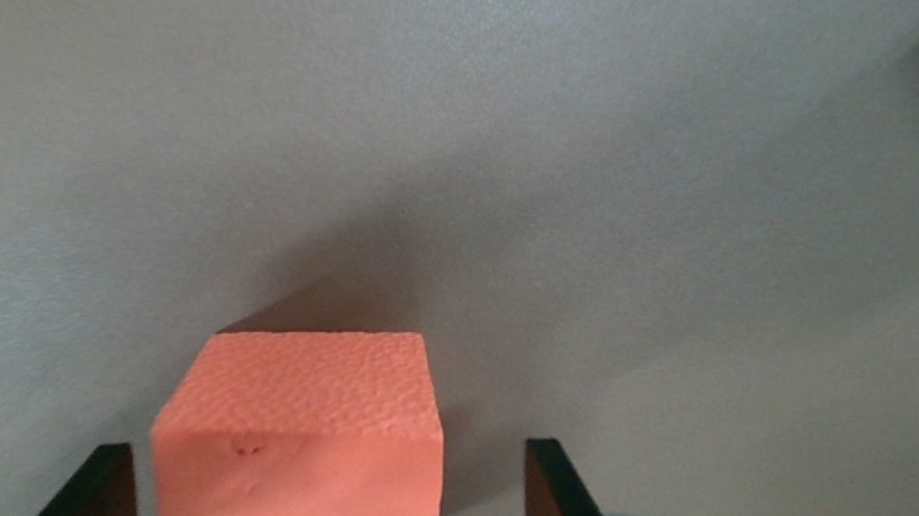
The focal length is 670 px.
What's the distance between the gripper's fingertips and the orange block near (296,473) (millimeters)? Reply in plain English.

The straight-line distance between the gripper tips and the orange block near (296,473) is 34mm.

